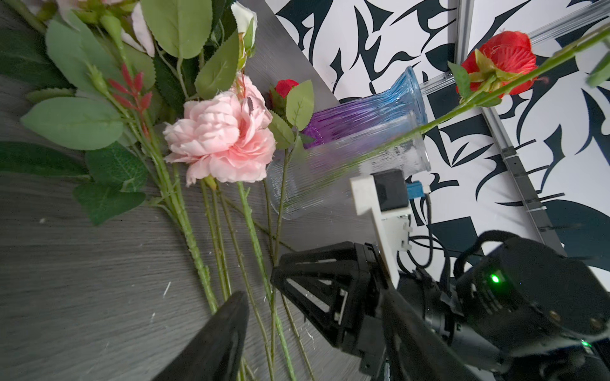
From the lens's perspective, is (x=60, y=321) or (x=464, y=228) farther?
(x=464, y=228)

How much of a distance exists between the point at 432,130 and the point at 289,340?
32.22 inches

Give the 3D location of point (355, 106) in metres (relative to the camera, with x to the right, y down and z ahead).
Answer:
(0.077, -0.130, 0.390)

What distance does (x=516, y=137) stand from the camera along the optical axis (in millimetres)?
682

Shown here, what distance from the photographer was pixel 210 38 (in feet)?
0.564

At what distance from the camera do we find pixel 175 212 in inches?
6.56

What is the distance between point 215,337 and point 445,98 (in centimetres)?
97.7

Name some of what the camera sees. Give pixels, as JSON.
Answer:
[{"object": "clear vase", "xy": [346, 178]}]

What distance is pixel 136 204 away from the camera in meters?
0.126

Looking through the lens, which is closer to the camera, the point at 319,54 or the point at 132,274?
the point at 132,274

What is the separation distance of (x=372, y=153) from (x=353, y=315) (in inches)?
5.96

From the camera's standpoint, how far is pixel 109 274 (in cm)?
13.6

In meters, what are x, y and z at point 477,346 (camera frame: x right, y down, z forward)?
(0.132, 0.123, 0.171)

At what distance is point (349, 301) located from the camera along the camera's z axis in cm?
17.5

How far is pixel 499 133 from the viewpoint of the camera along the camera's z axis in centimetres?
68.2

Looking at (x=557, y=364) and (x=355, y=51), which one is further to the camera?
(x=355, y=51)

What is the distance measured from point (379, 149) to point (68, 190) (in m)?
0.251

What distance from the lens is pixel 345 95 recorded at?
0.820 metres
